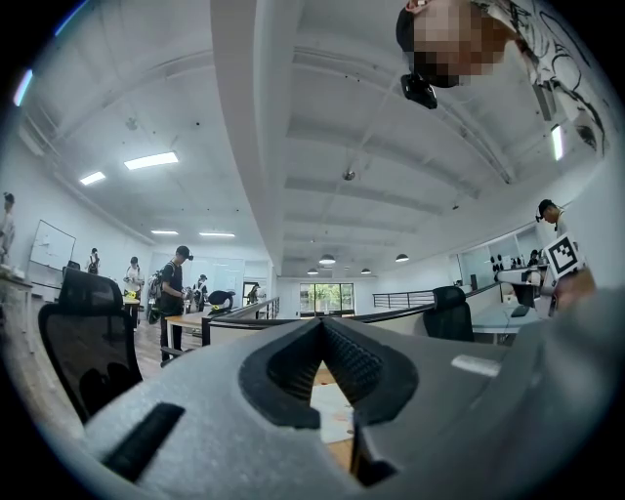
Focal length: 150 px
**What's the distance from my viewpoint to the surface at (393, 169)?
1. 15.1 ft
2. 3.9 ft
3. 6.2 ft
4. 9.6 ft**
4

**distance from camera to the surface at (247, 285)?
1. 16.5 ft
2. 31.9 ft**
1

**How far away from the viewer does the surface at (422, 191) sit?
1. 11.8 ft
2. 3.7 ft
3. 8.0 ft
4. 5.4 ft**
1

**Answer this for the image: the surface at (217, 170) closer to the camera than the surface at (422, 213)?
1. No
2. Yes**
2

